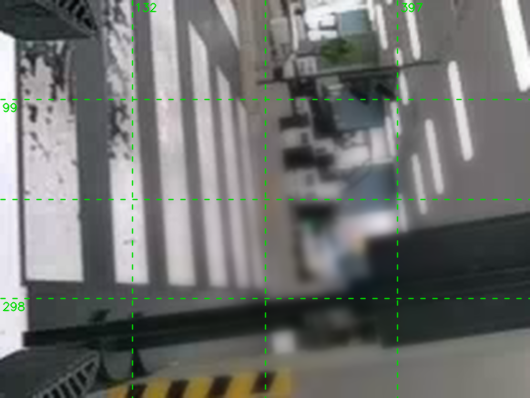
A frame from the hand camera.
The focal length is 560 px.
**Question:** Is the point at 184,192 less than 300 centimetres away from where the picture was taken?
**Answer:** No

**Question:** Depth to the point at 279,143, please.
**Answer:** 774 centimetres

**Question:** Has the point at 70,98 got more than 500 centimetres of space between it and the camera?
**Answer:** No

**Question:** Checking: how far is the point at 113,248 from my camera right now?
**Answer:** 268 centimetres

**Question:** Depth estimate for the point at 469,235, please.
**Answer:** 164 centimetres

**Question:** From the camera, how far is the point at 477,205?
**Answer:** 670 centimetres

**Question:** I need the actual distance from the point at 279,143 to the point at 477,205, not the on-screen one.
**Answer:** 277 centimetres

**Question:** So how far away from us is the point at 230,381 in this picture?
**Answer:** 231 centimetres

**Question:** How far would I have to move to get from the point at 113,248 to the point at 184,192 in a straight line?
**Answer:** 126 centimetres

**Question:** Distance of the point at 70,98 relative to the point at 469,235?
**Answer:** 176 centimetres

